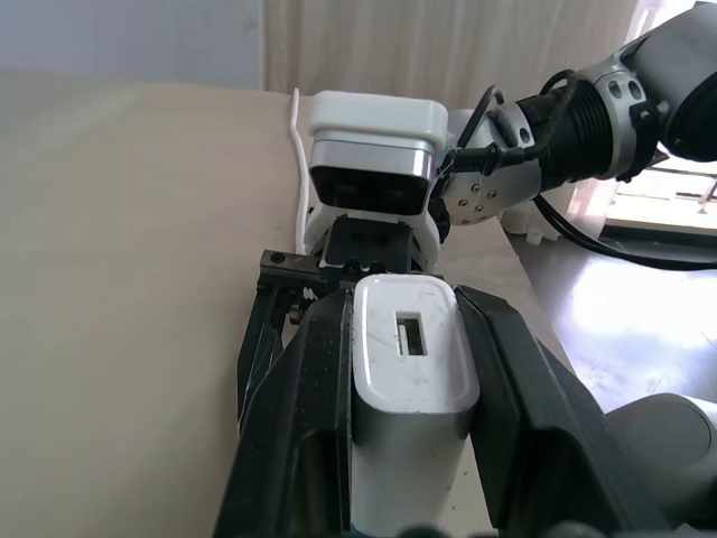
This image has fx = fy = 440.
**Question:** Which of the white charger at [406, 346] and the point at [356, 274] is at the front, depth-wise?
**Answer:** The white charger at [406, 346].

